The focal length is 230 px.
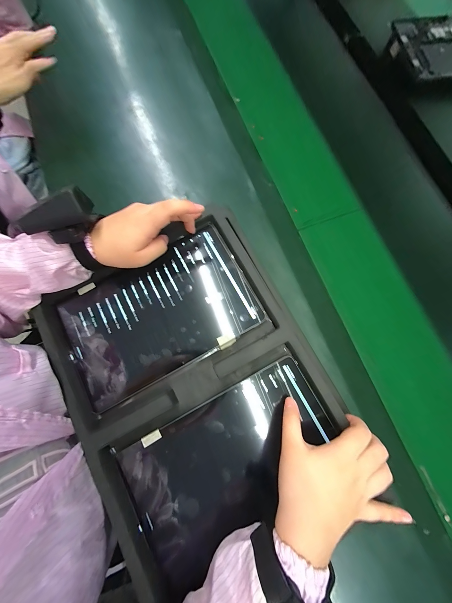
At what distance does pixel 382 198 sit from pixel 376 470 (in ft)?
2.60

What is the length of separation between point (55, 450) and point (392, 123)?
995mm

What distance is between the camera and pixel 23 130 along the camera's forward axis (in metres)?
0.59

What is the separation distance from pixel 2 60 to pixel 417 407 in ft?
2.76

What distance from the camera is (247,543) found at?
0.22 meters

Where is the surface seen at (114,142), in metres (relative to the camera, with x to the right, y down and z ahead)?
(-0.263, -0.375, 0.536)

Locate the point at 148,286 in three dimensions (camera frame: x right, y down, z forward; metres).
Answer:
(-0.110, -0.021, 0.325)

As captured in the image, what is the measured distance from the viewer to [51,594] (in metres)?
0.18

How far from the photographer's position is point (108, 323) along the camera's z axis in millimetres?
315

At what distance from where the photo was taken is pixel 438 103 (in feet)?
1.75

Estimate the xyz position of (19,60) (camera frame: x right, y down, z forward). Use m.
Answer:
(-0.326, -0.381, 0.360)

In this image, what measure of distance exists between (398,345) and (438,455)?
164 mm

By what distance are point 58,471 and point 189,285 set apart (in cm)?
24.3

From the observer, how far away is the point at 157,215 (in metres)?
0.25

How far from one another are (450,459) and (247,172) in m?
0.56

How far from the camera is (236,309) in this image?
0.31 metres

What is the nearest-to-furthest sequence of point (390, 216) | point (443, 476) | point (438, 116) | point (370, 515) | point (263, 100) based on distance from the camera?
point (370, 515), point (443, 476), point (438, 116), point (390, 216), point (263, 100)

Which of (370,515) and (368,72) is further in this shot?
(368,72)

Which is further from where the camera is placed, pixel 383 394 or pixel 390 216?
pixel 390 216

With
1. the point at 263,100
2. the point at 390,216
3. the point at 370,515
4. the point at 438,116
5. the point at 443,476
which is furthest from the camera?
the point at 263,100

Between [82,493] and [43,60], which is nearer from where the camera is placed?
[82,493]

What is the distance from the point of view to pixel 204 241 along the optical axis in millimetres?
335

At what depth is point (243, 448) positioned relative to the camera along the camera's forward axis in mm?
335
